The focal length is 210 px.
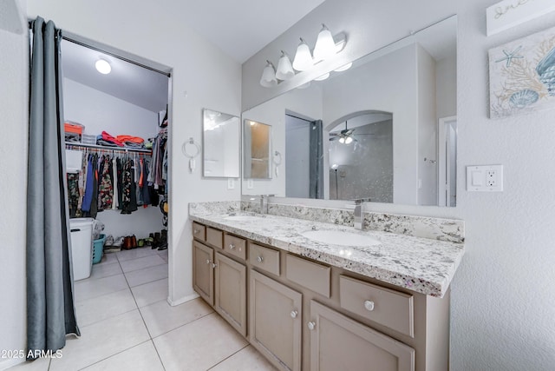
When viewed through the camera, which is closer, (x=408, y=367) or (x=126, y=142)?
(x=408, y=367)

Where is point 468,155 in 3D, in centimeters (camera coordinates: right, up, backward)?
(89, 14, -99)

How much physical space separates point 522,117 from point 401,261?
2.53ft

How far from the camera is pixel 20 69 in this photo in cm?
126

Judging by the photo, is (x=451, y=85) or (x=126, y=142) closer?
(x=451, y=85)

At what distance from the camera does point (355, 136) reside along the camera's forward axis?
4.87 ft

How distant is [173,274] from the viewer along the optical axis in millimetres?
1905

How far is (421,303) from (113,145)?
411 cm

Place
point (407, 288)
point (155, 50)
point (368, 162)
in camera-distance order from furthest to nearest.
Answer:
point (155, 50) → point (368, 162) → point (407, 288)

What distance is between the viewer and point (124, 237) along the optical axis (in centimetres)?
352

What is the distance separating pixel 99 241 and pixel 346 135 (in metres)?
3.41

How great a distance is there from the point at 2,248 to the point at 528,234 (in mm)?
2620

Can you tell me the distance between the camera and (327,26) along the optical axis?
1.55 metres

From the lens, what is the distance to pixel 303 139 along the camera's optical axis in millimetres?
1807

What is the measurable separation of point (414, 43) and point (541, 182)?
0.89 meters

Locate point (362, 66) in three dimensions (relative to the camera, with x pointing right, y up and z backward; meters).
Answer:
(0.56, 0.78, -1.40)

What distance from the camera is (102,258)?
3059 millimetres

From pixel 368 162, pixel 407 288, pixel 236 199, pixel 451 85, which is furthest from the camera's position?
pixel 236 199

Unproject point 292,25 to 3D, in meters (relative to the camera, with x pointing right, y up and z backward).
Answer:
(0.13, 1.35, -1.80)

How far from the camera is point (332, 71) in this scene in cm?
156

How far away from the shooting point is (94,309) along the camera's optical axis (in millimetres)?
1831

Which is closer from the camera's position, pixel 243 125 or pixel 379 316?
pixel 379 316

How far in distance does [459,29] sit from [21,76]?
94.7 inches
